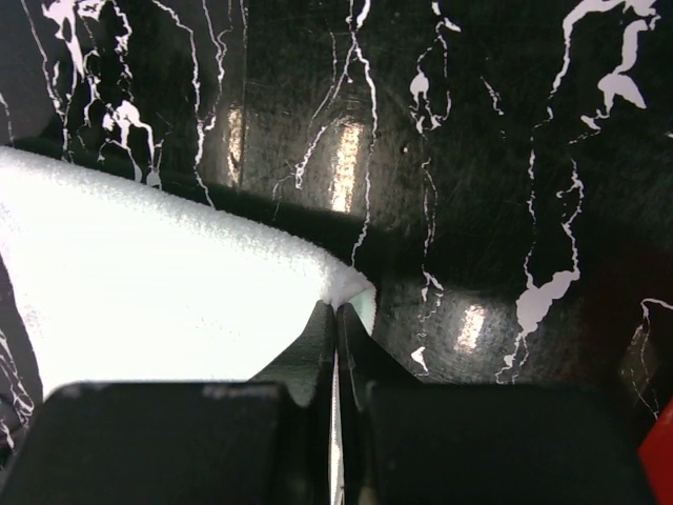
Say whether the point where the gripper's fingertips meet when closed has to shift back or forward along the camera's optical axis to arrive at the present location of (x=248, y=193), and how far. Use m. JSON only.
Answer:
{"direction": "forward", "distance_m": 0.027}

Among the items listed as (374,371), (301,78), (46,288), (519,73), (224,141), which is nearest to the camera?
(374,371)

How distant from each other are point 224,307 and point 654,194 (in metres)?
0.169

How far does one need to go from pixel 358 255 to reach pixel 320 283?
0.020m

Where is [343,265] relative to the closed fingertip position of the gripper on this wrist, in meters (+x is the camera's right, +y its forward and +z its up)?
(0.003, 0.016, 0.016)

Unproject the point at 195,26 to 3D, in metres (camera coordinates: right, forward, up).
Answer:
(-0.056, 0.158, 0.089)

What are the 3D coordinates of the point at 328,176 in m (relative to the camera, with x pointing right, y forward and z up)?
(-0.005, 0.159, 0.031)

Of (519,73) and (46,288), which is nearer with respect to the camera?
(519,73)

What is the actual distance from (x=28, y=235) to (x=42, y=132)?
0.059 m

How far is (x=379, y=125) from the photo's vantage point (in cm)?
14.4

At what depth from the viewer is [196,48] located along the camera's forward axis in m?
0.161

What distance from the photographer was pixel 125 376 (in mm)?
253

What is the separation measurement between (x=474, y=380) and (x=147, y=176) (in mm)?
173

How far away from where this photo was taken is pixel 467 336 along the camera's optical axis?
0.524ft

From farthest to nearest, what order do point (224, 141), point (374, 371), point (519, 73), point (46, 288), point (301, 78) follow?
point (46, 288)
point (224, 141)
point (301, 78)
point (519, 73)
point (374, 371)

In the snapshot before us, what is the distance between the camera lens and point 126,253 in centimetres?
20.3

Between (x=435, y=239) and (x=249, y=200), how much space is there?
8.0 cm

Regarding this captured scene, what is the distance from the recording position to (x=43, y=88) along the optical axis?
0.202 metres

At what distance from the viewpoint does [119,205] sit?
19.1 centimetres

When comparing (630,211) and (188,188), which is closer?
(630,211)

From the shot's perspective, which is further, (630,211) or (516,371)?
(516,371)

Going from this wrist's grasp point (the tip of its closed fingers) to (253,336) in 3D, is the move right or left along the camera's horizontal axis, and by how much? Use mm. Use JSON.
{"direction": "left", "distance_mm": 39}

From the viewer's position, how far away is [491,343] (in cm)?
15.7

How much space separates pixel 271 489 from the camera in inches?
1.34

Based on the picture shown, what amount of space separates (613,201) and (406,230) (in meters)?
0.066

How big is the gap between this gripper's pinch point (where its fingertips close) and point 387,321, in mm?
32

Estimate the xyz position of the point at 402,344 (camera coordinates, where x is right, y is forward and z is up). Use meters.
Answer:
(0.026, 0.173, -0.037)
